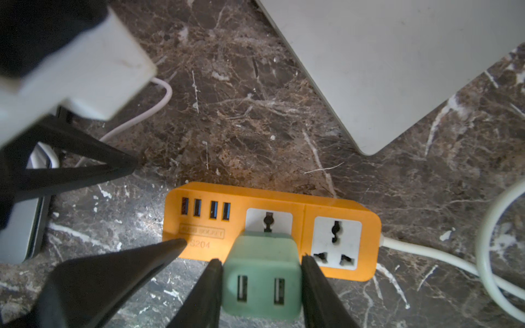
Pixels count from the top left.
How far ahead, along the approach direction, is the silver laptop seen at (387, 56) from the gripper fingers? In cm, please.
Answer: Approximately 10.2 centimeters
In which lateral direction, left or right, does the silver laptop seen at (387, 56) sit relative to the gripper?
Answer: Right
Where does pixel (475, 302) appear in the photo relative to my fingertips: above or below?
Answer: Below
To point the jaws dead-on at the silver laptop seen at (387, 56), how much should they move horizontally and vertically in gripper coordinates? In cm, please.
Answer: Right 9.8 centimeters and up 9.3 centimeters
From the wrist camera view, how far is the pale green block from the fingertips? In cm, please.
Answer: Approximately 0.8 centimeters
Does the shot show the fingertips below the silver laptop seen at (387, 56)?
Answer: Yes
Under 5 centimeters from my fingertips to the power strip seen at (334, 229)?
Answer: No
